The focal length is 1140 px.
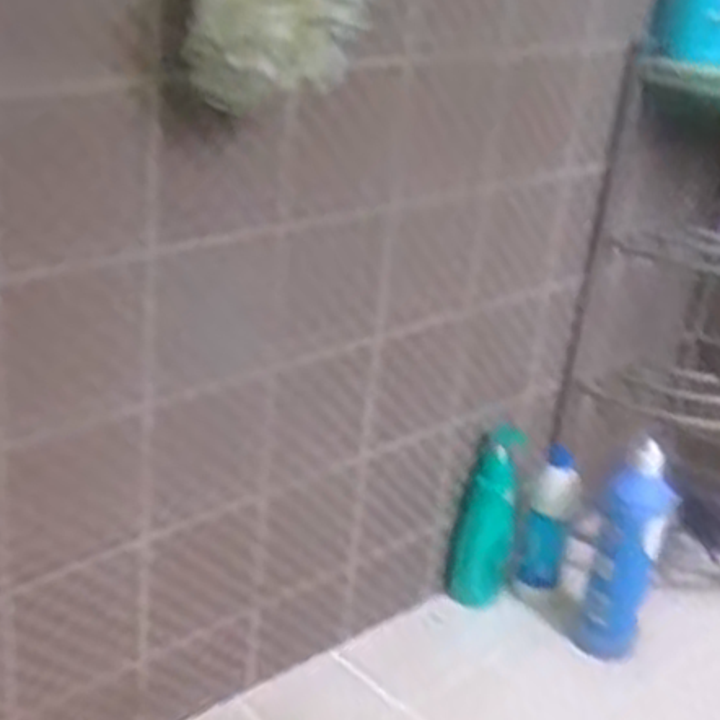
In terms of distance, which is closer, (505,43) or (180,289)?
(180,289)

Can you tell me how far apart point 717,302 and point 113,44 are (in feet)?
3.245

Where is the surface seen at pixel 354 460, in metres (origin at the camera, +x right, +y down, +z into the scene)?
(-0.007, 0.112, 1.275)

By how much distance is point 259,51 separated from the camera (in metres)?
0.839

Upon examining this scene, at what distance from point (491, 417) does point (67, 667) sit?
62.7cm

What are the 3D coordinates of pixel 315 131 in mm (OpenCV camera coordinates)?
(-41, -208, 1035)

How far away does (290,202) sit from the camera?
1.054 m

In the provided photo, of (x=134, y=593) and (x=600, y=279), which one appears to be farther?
(x=600, y=279)

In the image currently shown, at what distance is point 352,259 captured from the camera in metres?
1.135

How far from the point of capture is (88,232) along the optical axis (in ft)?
3.040

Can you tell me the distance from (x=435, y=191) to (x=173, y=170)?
32.3cm

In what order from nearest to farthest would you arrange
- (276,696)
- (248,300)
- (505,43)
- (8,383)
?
(8,383)
(248,300)
(505,43)
(276,696)

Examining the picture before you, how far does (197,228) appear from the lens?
1001 mm

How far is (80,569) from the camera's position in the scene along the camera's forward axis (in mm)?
1058

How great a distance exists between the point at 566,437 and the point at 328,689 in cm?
48.6

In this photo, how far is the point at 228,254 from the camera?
103.3 centimetres

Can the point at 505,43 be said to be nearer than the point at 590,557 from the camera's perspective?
Yes

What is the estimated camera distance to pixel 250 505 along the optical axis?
46.86 inches

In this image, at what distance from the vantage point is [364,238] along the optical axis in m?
1.133

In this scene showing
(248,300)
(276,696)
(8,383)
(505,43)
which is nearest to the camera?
(8,383)

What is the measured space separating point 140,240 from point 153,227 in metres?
0.016

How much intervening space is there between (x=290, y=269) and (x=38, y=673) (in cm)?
45.2

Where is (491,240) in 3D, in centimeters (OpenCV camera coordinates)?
(14.9, -13.6, 130.4)
